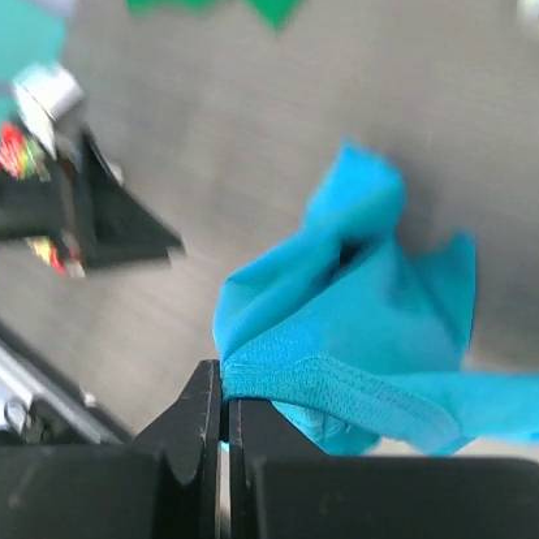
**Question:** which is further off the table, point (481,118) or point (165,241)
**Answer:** It's point (165,241).

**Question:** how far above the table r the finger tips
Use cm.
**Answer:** The drop is 35.7 cm.

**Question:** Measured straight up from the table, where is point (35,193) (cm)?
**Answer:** It's 22.1 cm up.

